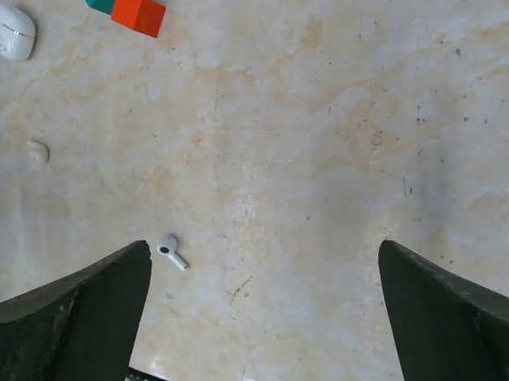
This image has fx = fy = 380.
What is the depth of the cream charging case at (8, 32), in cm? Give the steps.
Physical size ≈ 4.5 cm
Edges: (3, 56), (15, 7)
Apparent size = √((15 − 3)² + (56 − 7)²) = 50 px
Distance from the camera = focal length × physical size ÷ apparent size = 380 × 4.5 ÷ 50 = 34.2 cm
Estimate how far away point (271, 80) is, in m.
0.261
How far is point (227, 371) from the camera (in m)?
0.303
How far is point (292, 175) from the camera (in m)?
0.261
